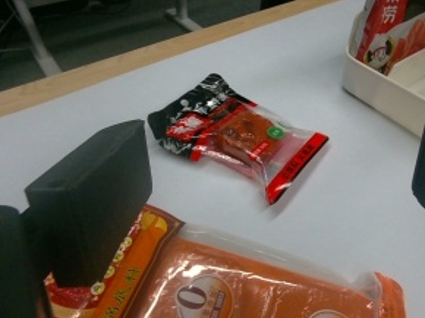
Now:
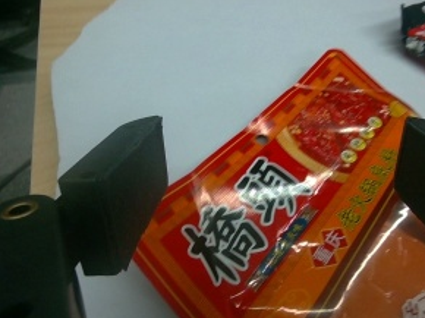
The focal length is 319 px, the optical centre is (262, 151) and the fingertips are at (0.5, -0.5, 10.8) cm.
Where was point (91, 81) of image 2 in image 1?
out of view
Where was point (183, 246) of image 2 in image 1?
out of view
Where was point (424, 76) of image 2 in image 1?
[186, 167]
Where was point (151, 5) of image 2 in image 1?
out of view
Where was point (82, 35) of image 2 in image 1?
out of view
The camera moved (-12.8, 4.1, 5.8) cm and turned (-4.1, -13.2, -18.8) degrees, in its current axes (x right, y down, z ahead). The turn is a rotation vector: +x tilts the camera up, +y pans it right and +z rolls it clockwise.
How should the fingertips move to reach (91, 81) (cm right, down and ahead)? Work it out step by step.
Match in image 1: out of view, so can't triangulate
Depth by eye ≈ 20.2 cm
Right of the camera = (x − centre x) × depth / focal length = (91 − 262) × 20.2 / 319 = -10.8 cm
Down from the camera = (y − centre y) × depth / focal length = (81 − 151) × 20.2 / 319 = -4.4 cm
From the fingertips = (right, down, depth) − fingertips = (-10.8, -4.4, 20.2) − (0.5, -0.5, 10.8) = (-11.3, -3.9, 9.4) cm
Between the fingers? no
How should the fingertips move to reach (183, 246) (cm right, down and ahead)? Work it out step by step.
Match in image 1: out of view, so can't triangulate
Depth by eye ≈ 13.1 cm
Right of the camera = (x − centre x) × depth / focal length = (183 − 262) × 13.1 / 319 = -3.2 cm
Down from the camera = (y − centre y) × depth / focal length = (246 − 151) × 13.1 / 319 = 3.9 cm
From the fingertips = (right, down, depth) − fingertips = (-3.2, 3.9, 13.1) − (0.5, -0.5, 10.8) = (-3.7, 4.4, 2.3) cm
Between the fingers? no
